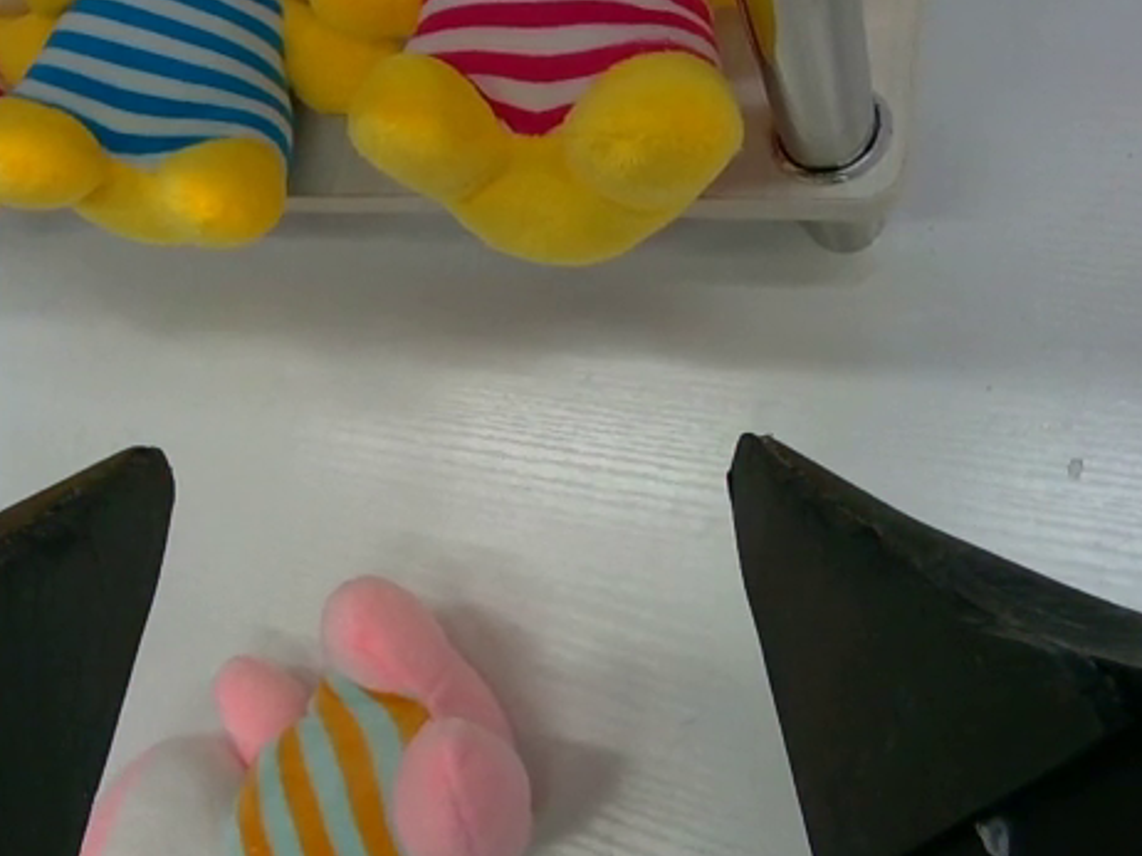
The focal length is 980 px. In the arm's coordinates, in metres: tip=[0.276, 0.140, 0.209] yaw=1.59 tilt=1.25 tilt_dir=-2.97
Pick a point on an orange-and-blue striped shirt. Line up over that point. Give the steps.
Orange-and-blue striped shirt: at (344, 787)
Where the gripper would land: (713, 581)
Error right in the picture ≈ -0.095 m
Error up in the picture ≈ -0.058 m
Picture right, in the arm's axes = (cos(yaw), sin(yaw)) = (cos(1.59), sin(1.59)) = (-0.019, 1.000)
Picture up, in the arm's axes = (-sin(yaw), cos(yaw)) = (-1.000, -0.019)
Move = error right · picture right + error up · picture up = -0.095 · (-0.019, 1.000) + (-0.058) · (-1.000, -0.019) = (0.060, -0.094) m
Goal = tip + move = (0.276, 0.140) + (0.060, -0.094) = (0.336, 0.046) m
Length of the move = √(0.060² + (-0.094)²) = 0.112 m
Already lined up (within 0.02 m)? 0.112 ≥ 0.02, so no
